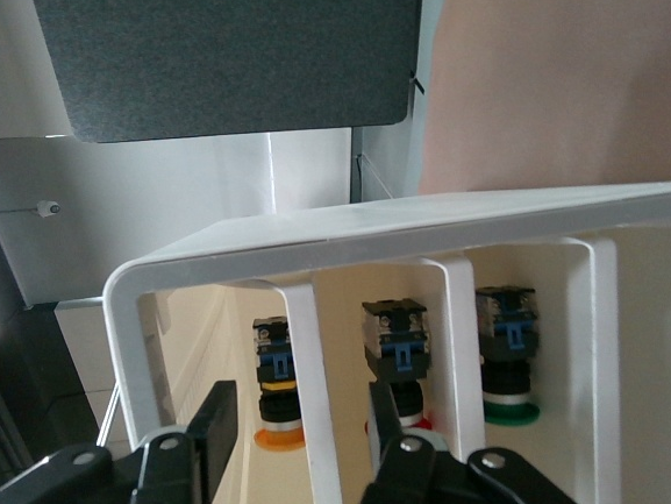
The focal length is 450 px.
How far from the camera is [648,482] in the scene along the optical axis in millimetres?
275

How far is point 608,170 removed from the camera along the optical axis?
0.31 meters

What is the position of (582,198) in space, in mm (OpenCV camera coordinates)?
(110, -24, 202)

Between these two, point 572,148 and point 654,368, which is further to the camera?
point 572,148

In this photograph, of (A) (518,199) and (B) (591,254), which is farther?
(A) (518,199)

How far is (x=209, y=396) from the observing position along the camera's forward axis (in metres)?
0.14

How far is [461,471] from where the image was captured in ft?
0.37

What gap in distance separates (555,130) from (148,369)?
0.35 meters

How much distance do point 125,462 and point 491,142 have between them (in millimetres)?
443

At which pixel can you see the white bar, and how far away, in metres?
(307, 362), 0.173 metres

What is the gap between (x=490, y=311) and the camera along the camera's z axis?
26.1 cm

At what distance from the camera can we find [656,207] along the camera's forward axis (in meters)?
0.19

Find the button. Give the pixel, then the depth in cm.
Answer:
[279, 414], 25.9 cm

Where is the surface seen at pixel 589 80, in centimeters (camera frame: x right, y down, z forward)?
(18.2, -12.3, 32.4)

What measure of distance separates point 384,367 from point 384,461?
13.9 centimetres

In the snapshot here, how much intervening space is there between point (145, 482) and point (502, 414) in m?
0.23

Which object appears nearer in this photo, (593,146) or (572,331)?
(572,331)

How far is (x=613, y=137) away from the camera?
30.7cm

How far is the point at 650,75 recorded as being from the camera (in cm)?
27.4
